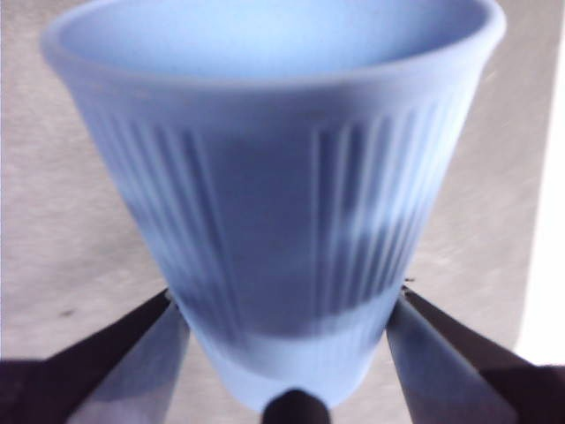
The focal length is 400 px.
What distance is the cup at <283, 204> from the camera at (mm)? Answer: 67 mm
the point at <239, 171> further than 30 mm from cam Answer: yes
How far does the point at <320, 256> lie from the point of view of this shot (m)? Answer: 0.076 m
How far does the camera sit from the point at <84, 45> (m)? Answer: 0.081 m
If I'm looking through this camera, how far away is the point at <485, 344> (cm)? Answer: 9.0 cm
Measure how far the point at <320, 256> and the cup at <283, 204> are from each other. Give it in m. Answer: 0.015 m
